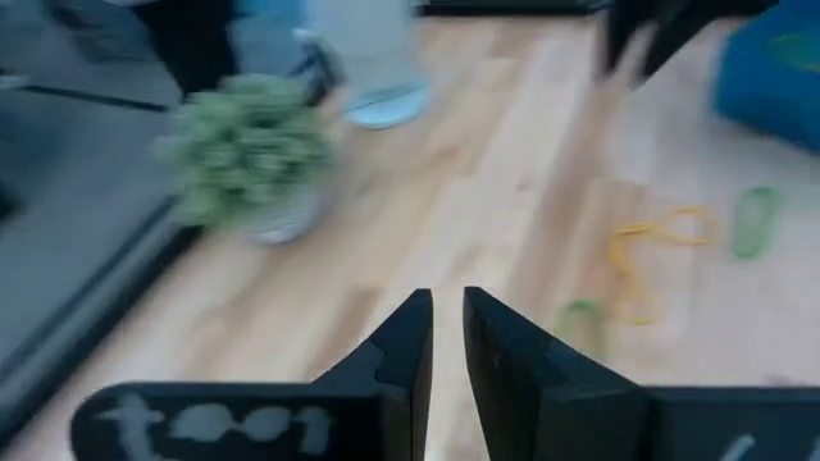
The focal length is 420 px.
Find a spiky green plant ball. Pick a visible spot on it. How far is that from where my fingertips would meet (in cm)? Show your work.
Where the fingertips would meet: at (451, 307), depth ≈ 11.0 cm
Spiky green plant ball: at (246, 149), depth ≈ 32.6 cm
Forward = object depth − fingertip depth = 32.6 − 11.0 = 21.6 cm
Right of the fingertips ≈ -14.1 cm
Down from the fingertips ≈ -8.6 cm
Distance = √(forward² + right² + down²) = √(21.6² + (-14.1)² + (-8.6)²) = 27.2 cm
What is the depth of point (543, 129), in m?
0.437
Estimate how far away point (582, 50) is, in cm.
51.3
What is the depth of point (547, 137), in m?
0.429
